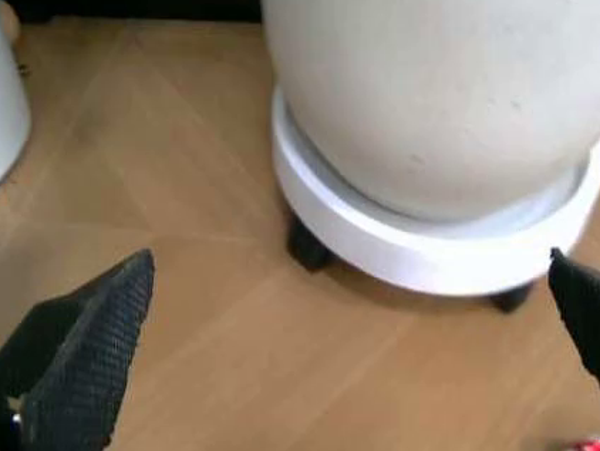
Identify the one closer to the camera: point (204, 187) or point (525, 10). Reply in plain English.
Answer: For point (204, 187) versus point (525, 10), closer to the camera is point (525, 10).
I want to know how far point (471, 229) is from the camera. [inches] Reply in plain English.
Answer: Point (471, 229) appears at a camera distance of 17.4in.
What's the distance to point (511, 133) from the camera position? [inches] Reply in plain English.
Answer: The depth of point (511, 133) is 13.7in.
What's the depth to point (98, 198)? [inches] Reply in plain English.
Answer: The distance between the camera and point (98, 198) comes out to 24.1in.
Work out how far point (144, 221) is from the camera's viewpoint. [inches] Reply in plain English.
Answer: Looking through the camera, point (144, 221) is about 23.2in away.
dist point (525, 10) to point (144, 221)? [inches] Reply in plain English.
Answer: The actual distance between point (525, 10) and point (144, 221) is close to 18.1in.
